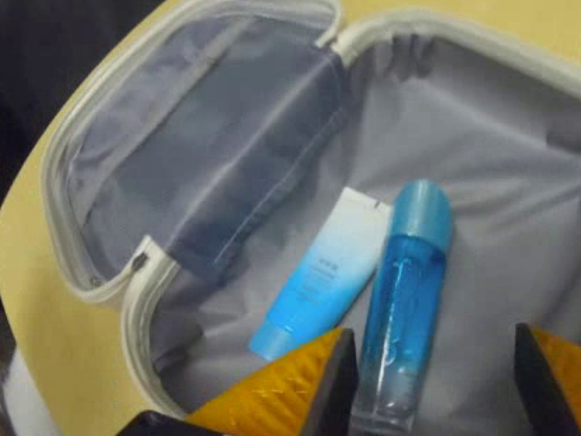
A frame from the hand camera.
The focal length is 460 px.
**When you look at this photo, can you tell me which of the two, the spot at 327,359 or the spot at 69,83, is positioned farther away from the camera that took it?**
The spot at 69,83 lies farther out.

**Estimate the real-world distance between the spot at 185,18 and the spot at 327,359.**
They're about 15.7in apart.

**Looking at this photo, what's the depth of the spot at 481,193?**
It's roughly 10.2in from the lens.

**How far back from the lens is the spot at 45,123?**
Depth: 40.9in.

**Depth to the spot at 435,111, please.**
It's roughly 11.4in from the lens.

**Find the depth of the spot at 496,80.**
I'd estimate 10.1in.

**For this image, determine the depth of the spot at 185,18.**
Somewhere near 16.0in.

